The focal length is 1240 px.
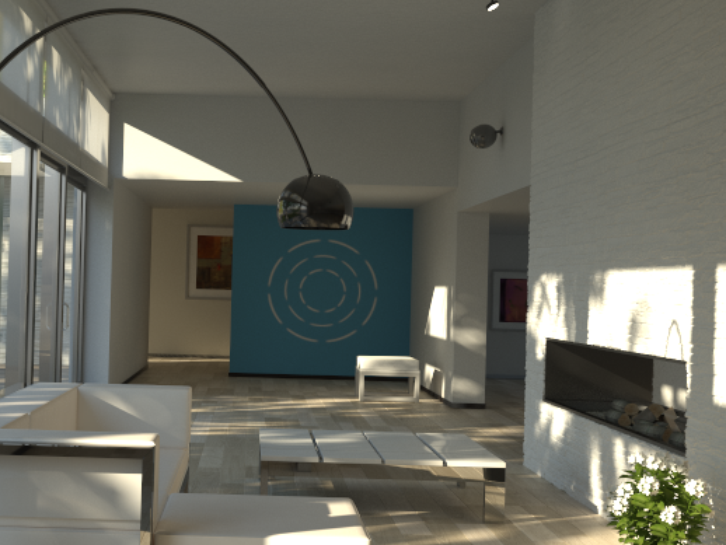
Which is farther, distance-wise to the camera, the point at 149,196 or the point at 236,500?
the point at 149,196

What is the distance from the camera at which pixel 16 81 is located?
7373 mm

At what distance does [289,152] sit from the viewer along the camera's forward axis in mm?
12381

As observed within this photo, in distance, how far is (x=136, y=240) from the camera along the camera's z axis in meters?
14.8

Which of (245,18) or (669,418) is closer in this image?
(669,418)

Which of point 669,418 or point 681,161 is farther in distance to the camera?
point 669,418

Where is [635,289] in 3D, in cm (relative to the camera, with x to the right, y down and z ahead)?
(131, 8, 617)

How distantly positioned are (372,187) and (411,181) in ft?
1.48

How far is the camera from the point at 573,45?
295 inches

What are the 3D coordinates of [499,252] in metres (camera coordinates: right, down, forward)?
(1.83, -0.27, 17.13)

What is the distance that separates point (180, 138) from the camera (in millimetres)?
12285

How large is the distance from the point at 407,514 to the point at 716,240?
223 cm

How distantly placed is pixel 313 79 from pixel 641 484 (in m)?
7.22

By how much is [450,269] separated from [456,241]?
41cm

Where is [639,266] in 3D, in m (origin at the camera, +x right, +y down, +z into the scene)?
(1.32, -0.03, 6.13)

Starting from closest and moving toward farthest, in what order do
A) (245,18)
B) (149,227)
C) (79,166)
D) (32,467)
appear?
(32,467) < (245,18) < (79,166) < (149,227)

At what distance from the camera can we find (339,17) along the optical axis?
8.72 meters

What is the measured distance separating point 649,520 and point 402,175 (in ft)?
26.3

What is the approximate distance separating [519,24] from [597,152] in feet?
7.49

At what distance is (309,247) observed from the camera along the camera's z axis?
15826 millimetres

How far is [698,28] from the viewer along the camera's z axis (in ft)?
17.8

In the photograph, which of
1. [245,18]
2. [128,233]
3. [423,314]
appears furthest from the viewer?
[423,314]

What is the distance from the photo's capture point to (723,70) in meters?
5.13
